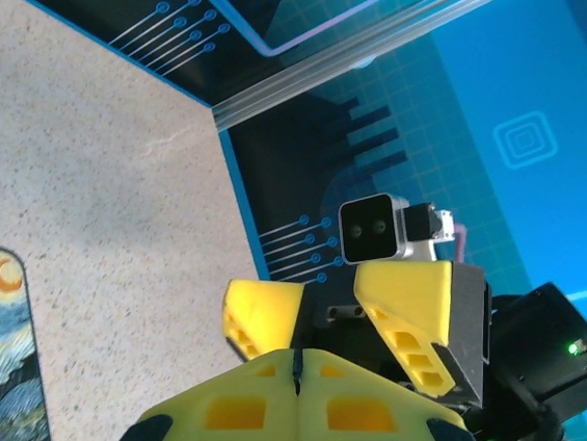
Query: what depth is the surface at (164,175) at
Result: ~0.551m
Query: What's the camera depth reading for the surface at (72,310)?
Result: ~0.352m
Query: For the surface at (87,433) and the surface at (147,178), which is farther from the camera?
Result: the surface at (147,178)
